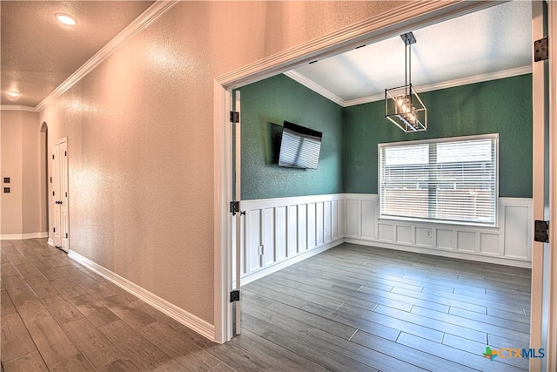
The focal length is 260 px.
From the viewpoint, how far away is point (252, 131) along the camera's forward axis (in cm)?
358

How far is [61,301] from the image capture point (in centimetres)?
284

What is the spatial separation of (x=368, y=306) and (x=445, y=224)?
8.92 feet

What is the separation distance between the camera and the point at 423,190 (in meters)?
4.82

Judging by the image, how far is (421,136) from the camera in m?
4.79

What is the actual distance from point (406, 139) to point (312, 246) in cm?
267

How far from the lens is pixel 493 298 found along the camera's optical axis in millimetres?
2936

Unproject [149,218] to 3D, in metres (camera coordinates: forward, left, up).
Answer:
(2.79, 1.38, -0.34)

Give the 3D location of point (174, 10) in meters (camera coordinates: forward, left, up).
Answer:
(2.48, 0.98, 1.66)

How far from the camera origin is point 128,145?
307cm

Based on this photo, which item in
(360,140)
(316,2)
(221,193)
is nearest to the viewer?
(316,2)

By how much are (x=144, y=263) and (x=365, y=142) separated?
449cm

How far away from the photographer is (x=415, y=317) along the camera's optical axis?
2525 mm

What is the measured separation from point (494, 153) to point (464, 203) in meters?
0.90

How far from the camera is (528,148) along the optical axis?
12.8 feet

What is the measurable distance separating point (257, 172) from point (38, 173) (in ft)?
19.8

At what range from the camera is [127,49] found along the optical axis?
308 cm

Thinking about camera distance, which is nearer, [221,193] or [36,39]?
[221,193]

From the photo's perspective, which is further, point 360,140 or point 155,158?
point 360,140

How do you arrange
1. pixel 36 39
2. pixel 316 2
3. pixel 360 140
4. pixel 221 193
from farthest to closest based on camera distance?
pixel 360 140 > pixel 36 39 > pixel 221 193 > pixel 316 2

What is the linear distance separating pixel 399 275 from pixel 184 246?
291 centimetres

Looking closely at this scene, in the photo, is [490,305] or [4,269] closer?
[490,305]

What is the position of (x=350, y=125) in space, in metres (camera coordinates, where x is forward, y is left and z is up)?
(5.61, -1.54, 1.30)
